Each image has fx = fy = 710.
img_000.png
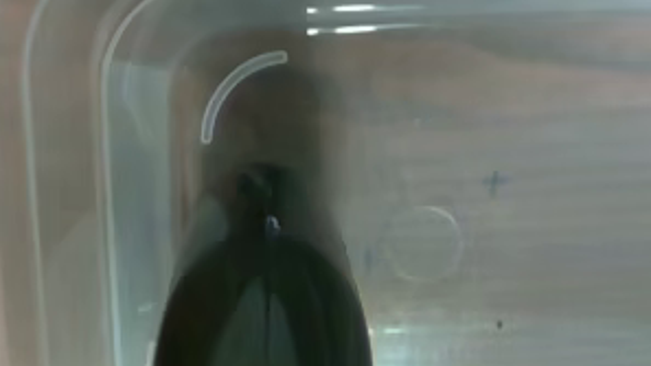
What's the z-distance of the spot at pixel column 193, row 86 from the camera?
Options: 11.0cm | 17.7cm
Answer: 17.7cm
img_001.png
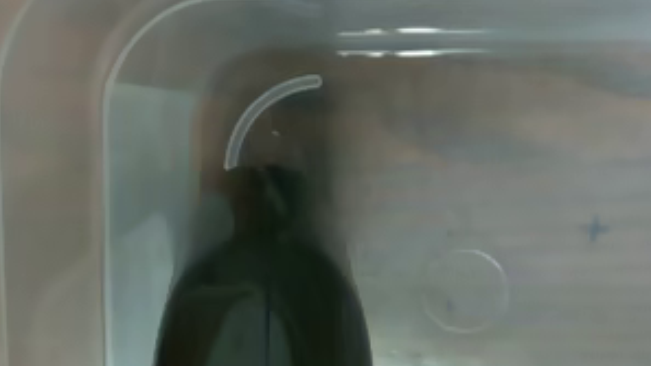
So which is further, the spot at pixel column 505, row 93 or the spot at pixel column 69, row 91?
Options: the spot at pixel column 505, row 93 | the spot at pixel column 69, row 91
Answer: the spot at pixel column 505, row 93
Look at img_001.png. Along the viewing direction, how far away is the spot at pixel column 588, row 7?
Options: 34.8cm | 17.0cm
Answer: 17.0cm
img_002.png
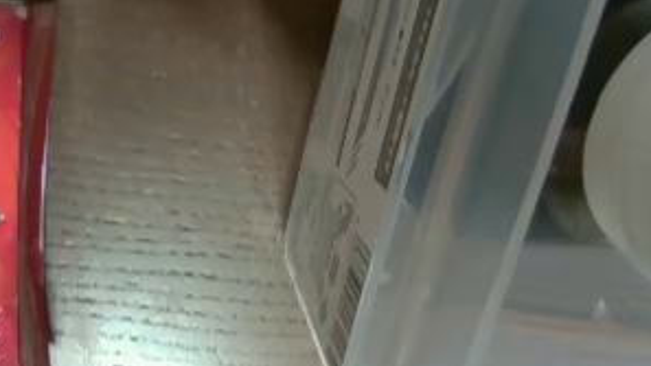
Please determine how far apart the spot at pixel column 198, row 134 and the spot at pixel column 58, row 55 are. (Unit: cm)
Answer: 3.5cm.
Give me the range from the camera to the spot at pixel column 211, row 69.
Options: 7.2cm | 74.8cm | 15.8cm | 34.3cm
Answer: 15.8cm
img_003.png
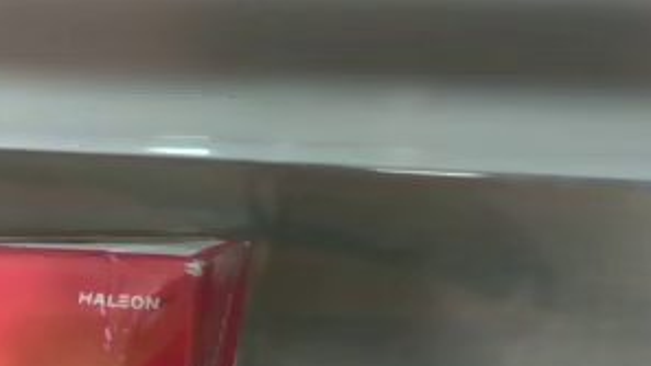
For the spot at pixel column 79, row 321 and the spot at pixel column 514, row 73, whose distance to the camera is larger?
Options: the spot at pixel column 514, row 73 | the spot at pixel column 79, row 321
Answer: the spot at pixel column 514, row 73
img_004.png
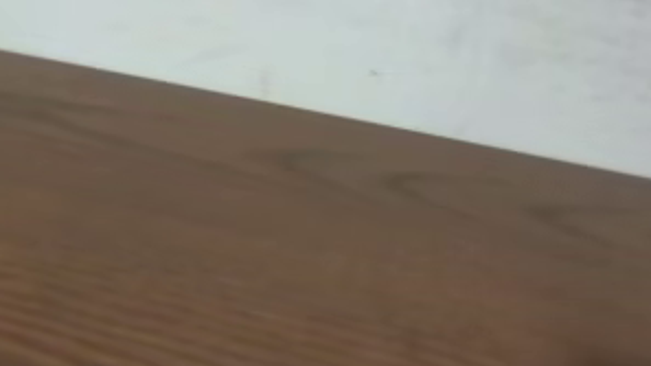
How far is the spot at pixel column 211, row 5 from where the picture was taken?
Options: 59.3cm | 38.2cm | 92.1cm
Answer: 59.3cm
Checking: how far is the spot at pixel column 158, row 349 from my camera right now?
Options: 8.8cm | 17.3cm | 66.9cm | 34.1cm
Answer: 34.1cm
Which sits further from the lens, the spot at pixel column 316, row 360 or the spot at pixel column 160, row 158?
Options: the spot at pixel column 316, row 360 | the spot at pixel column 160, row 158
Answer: the spot at pixel column 160, row 158
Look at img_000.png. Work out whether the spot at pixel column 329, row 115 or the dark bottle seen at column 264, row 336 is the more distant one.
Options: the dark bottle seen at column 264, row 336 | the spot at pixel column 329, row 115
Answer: the spot at pixel column 329, row 115
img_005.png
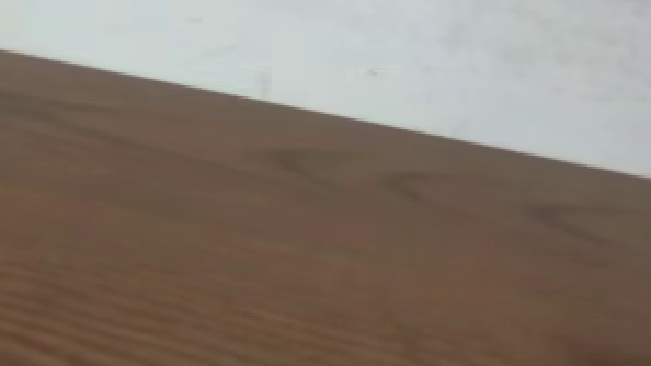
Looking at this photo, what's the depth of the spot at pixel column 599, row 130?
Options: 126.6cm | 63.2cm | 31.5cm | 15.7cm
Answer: 63.2cm
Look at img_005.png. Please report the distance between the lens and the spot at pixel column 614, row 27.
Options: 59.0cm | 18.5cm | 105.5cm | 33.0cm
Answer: 59.0cm
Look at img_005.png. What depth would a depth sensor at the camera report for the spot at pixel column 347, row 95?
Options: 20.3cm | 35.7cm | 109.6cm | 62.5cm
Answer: 62.5cm
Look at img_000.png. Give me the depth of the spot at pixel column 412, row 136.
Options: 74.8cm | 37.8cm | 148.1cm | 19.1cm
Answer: 19.1cm
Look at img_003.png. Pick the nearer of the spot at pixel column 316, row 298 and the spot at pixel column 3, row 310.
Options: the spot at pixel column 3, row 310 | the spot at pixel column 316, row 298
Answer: the spot at pixel column 3, row 310
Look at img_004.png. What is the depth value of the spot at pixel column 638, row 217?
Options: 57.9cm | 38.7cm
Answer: 57.9cm
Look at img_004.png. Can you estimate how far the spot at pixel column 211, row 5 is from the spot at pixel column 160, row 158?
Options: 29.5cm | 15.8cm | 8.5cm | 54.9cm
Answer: 15.8cm
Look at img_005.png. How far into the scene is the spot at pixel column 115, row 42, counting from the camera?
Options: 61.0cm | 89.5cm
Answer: 61.0cm
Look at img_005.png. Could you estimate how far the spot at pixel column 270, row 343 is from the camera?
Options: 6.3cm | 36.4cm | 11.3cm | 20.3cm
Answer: 36.4cm
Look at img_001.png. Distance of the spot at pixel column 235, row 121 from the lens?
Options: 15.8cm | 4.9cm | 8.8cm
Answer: 15.8cm
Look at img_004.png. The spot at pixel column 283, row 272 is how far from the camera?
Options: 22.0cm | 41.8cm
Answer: 41.8cm
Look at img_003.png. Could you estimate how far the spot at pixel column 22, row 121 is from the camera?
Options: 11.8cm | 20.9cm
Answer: 11.8cm
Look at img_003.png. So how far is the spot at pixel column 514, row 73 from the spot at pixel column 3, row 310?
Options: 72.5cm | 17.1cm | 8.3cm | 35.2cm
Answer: 8.3cm
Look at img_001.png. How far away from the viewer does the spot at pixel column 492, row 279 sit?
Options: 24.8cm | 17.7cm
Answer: 17.7cm
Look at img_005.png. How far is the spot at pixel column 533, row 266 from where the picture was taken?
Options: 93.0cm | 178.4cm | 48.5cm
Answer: 48.5cm
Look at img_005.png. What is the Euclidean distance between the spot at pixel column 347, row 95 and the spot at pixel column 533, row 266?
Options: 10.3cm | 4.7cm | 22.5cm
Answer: 22.5cm
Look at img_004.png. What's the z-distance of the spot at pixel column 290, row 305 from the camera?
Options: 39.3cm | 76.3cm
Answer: 39.3cm
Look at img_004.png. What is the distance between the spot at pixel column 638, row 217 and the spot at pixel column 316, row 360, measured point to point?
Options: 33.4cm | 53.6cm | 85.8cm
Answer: 33.4cm
